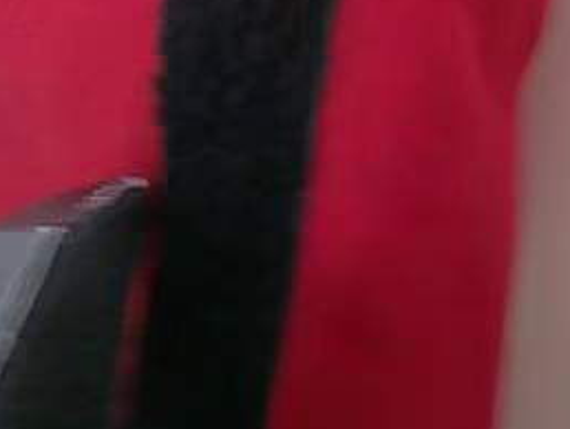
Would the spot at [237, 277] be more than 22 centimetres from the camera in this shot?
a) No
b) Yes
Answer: a) No
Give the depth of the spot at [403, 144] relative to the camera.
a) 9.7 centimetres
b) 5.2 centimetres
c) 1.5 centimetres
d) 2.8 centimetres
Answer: a) 9.7 centimetres
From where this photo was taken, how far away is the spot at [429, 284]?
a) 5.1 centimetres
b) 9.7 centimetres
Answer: b) 9.7 centimetres
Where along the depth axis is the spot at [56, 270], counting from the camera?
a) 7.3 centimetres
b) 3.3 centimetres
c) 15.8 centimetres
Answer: a) 7.3 centimetres
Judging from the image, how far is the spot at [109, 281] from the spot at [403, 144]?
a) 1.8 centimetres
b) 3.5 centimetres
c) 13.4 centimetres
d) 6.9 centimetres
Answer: b) 3.5 centimetres
